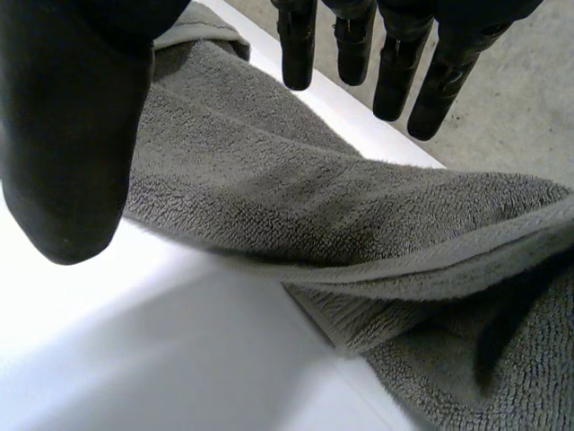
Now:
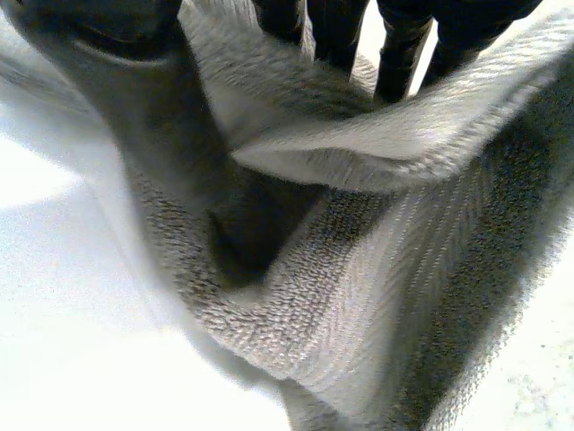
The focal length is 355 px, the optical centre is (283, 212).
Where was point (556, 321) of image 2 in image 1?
out of view
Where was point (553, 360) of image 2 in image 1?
out of view
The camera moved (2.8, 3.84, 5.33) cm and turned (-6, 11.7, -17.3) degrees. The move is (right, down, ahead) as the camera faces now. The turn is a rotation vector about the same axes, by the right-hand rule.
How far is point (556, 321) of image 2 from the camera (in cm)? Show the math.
Same point in image 1: out of view, so can't triangulate
Estimated depth ≈ 53.1 cm
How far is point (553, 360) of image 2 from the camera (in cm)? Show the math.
Same point in image 1: out of view, so can't triangulate
Estimated depth ≈ 54.2 cm
